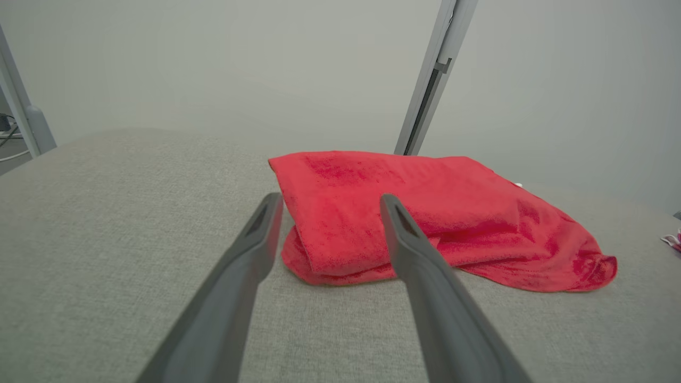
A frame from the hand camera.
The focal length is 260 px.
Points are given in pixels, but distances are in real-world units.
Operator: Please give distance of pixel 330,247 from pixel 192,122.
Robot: roughly 67.2 cm
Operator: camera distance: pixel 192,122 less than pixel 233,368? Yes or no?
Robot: no
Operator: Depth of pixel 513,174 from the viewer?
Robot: roughly 75.8 cm
